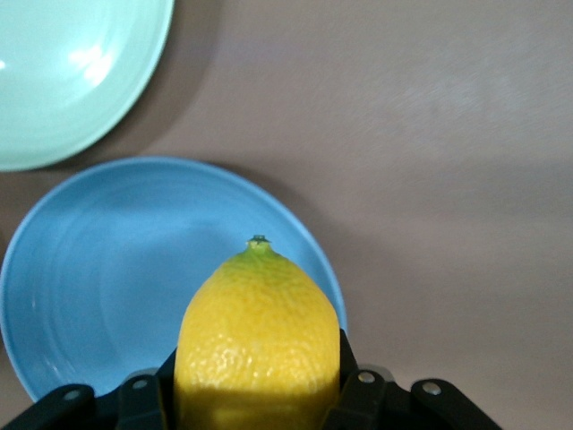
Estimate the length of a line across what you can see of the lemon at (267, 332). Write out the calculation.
True span ~ 5.2 cm
Edge pixels: (180, 332), (338, 332)
Span in pixels = 338 - 180 = 158 px
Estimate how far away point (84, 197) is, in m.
0.18
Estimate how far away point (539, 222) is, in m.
0.19
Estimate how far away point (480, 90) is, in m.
0.18
